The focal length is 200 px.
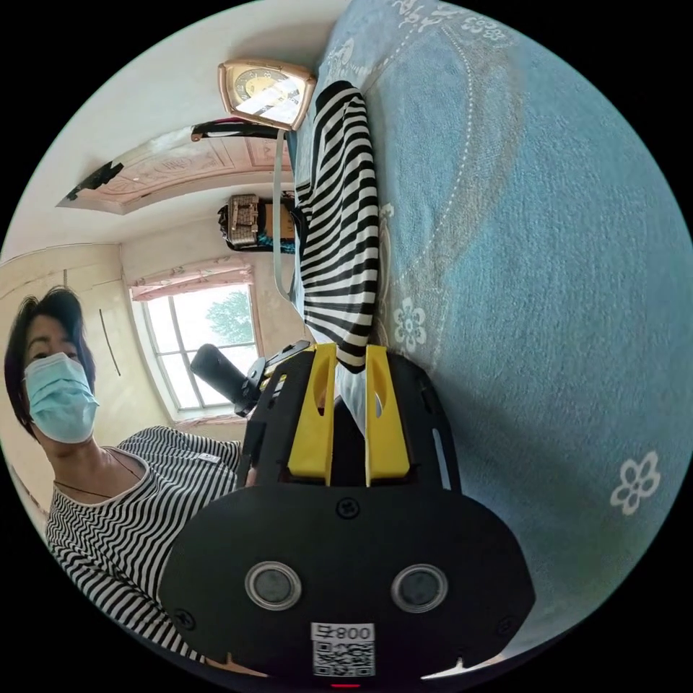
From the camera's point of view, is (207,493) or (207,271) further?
(207,271)

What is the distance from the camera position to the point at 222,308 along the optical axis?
3.127 m

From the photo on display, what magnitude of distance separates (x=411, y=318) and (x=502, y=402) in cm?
9.7

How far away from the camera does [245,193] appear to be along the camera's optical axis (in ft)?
5.494

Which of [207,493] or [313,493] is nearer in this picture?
[313,493]

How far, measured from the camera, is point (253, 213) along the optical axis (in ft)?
5.995

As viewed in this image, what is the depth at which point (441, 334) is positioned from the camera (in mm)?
132

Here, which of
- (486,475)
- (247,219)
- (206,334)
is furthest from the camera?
(206,334)

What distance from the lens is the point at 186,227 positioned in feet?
7.084

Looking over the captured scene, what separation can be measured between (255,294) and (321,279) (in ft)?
10.678

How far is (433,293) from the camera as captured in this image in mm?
135

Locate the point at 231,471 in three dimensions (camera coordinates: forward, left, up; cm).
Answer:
(36.9, 27.2, -26.7)

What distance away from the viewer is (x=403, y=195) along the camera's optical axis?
14.3cm

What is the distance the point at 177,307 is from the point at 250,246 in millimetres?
2037

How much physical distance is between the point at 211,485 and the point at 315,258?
485 millimetres

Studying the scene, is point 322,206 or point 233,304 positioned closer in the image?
point 322,206

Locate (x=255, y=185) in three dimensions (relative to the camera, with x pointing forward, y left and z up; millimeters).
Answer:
(1555, 1007, 1749)

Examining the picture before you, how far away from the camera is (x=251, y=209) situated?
1802 mm

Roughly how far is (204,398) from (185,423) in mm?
725

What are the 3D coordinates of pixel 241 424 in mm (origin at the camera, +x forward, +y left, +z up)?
(3803, 2336, -1505)

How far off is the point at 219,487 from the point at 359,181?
21.18 inches

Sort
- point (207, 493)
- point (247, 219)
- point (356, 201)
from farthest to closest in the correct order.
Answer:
point (247, 219)
point (207, 493)
point (356, 201)

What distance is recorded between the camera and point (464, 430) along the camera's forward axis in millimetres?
114
